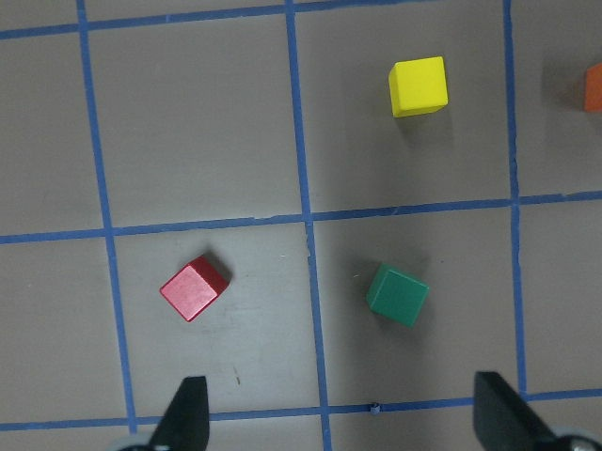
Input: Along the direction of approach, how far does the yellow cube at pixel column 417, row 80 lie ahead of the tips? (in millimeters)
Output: 310 mm
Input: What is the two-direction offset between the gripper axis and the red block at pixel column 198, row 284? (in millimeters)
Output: left: 130 mm / down: 40 mm
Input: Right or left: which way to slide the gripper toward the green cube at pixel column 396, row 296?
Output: right
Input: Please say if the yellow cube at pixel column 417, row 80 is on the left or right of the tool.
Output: right
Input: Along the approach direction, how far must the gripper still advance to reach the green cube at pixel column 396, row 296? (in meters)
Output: 0.304 m
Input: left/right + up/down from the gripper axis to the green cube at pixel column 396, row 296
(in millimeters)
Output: right: 85 mm / down: 51 mm
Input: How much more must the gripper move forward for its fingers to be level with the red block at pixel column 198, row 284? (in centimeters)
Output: 31.0 cm
